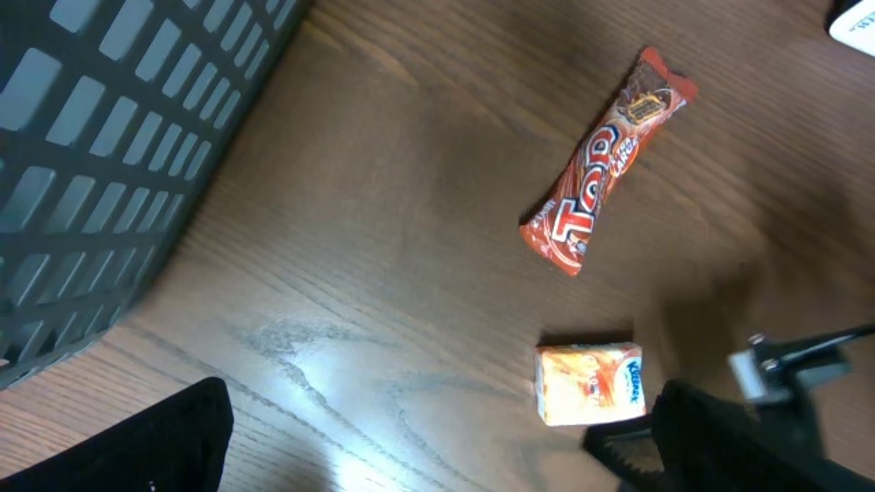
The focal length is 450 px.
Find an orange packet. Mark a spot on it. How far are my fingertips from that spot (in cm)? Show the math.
Where the fingertips would meet: pixel (436, 404), depth ≈ 9.5 cm
Orange packet: pixel (658, 93), depth ≈ 33.1 cm
Ahead = object depth - fingertip depth = 33.1 - 9.5 = 23.6 cm
Right of the fingertips ≈ 16.4 cm
Down from the fingertips ≈ -14.9 cm
Straight-line distance = √(ahead² + right² + down²) = √(23.6² + 16.4² + (-14.9)²) = 32.4 cm
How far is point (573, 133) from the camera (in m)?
0.345
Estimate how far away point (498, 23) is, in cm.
34.2
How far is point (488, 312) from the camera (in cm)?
33.9
